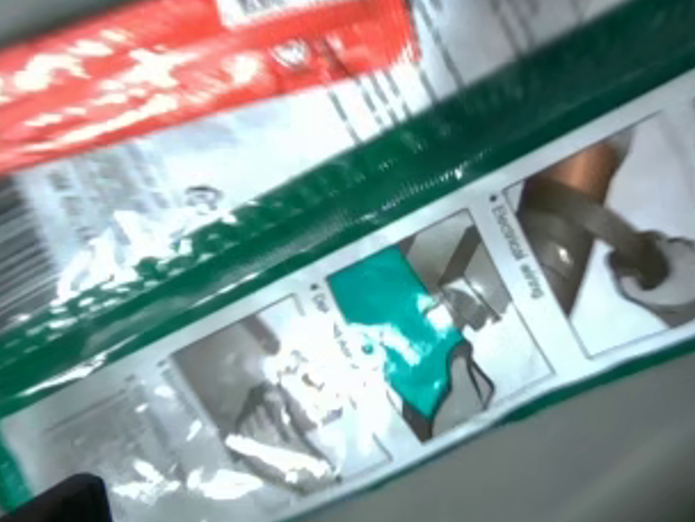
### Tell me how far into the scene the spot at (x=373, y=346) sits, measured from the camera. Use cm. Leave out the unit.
19

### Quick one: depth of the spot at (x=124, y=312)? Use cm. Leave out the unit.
20

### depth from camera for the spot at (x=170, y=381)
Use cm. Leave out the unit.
20

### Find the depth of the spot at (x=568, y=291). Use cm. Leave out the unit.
17

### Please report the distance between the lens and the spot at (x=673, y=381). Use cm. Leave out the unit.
18

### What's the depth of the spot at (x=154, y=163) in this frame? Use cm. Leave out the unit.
19

